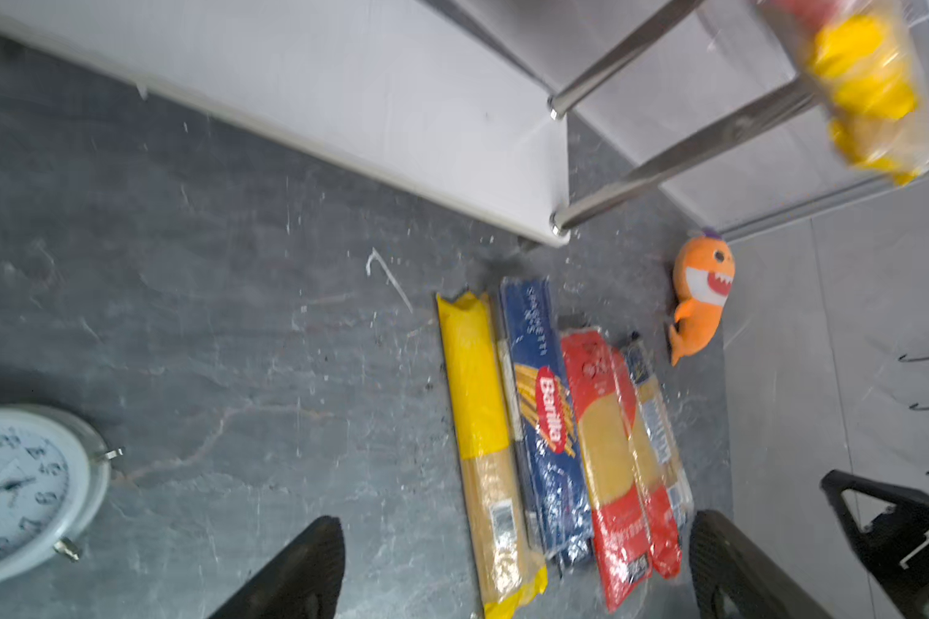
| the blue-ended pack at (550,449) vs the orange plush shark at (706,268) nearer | the blue-ended pack |
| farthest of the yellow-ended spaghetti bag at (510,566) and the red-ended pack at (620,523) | the red-ended pack |
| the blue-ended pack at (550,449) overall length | 30.8 centimetres |
